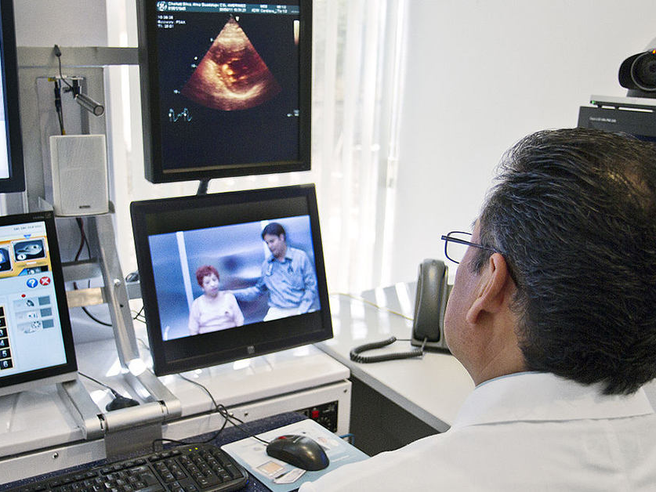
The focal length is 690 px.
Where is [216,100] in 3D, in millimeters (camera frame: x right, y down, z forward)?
(-252, -330, 1562)

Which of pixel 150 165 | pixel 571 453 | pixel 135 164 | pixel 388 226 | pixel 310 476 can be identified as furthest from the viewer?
pixel 388 226

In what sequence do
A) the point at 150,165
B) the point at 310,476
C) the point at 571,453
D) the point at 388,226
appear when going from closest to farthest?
1. the point at 571,453
2. the point at 310,476
3. the point at 150,165
4. the point at 388,226

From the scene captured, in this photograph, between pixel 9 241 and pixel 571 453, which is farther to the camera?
pixel 9 241

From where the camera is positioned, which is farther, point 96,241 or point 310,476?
point 96,241

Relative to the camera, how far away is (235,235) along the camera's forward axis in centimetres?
158

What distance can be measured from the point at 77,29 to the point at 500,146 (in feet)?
5.91

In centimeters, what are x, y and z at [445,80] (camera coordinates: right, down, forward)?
(51, -73, 309)

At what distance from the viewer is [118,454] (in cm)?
135

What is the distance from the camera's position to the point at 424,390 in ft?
5.08

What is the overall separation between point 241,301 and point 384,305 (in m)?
0.63

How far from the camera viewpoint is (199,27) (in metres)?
1.51

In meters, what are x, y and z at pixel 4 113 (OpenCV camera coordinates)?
(-0.66, -0.27, 1.38)

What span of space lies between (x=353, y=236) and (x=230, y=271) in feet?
6.18

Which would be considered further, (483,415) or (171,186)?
(171,186)

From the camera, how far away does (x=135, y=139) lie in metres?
2.65

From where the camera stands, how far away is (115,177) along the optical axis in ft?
8.63

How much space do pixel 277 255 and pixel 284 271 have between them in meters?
0.05

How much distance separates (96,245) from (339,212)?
1.77 meters

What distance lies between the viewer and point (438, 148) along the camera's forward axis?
10.4 feet

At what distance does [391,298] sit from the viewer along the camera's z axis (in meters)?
2.19

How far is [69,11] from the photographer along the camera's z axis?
159cm

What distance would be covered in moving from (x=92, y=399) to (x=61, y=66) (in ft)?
2.34
